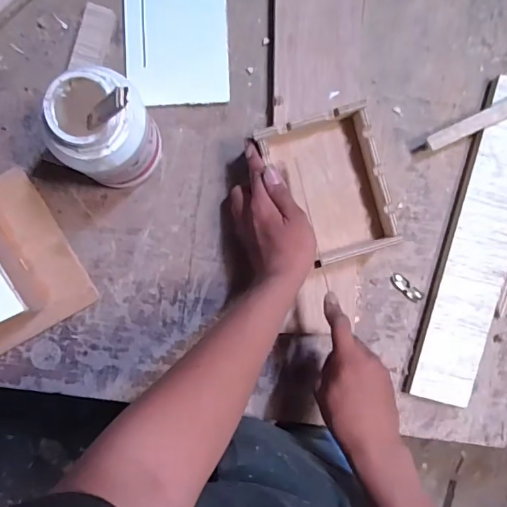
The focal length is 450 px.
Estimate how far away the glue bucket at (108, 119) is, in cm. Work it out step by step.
Opposite edges: (101, 66), (101, 185)
Real size ~ 12.1 cm
Apparent size = 185 - 66 = 119 px
Distance from the camera = focal length * real size / apparent size = 450 * 12.1 / 119 = 45.8 cm
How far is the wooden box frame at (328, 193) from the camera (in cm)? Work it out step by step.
Opposite edges: (307, 119), (346, 259)
Real size ~ 16.4 cm
Apparent size = sqrt((346 - 307)**2 + (259 - 119)**2) = 145 px
Distance from the camera = focal length * real size / apparent size = 450 * 16.4 / 145 = 50.9 cm
